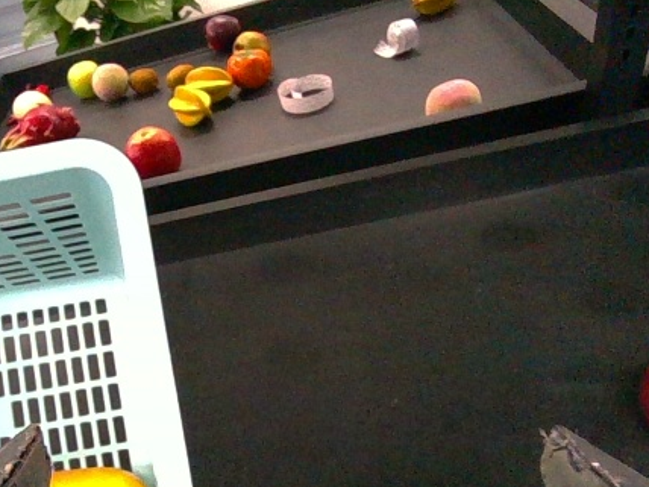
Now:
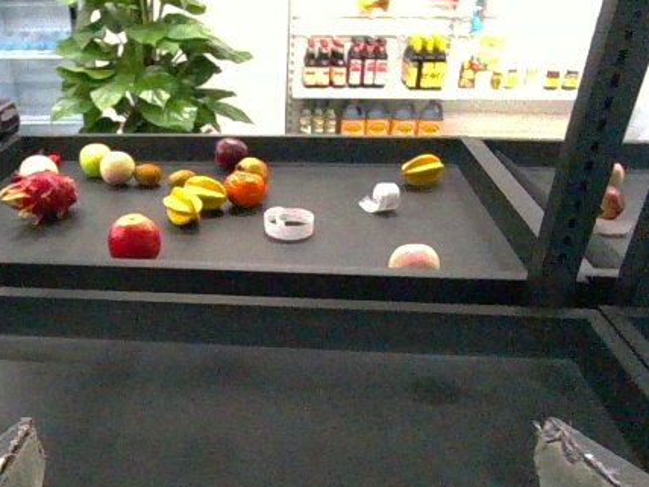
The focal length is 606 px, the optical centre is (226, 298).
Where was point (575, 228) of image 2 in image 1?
[637, 18]
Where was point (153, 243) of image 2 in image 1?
[173, 154]
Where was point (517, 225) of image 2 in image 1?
[556, 27]
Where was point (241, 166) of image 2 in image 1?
[239, 44]
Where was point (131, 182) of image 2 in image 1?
[129, 94]
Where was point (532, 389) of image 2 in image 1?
[614, 207]
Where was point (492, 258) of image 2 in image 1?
[537, 74]
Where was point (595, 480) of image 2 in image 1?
on the gripper
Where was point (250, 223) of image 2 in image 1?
[265, 104]
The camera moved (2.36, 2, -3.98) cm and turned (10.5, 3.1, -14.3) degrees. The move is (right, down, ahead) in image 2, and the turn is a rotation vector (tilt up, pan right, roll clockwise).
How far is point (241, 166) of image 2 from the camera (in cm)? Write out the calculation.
Match in image 1: (239, 44)
Lens distortion: small
Corrected for the turn = (239, 44) rotated by (-10.5, -3.1, 14.3) degrees = (252, 172)
Shift in x = 252 − 241 = 11 px
Pixels from centre = 252 − 226 = 26 px
Depth = (focal length × move right − pixels from centre × move ahead) / shift = (606 × 2.36 − 26 × (-3.98)) / 11 = (1430.16 − (-103.48)) / 11 = 1533.64 / 11 = 139.4 cm
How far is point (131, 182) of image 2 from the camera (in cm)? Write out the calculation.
Match in image 1: (129, 94)
Lens distortion: small
Corrected for the turn = (129, 94) rotated by (-10.5, -3.1, 14.3) degrees = (139, 189)
Shift in x = 139 − 131 = 8 px, too small to triangulate
Depth by eye ≈ 143.8 cm
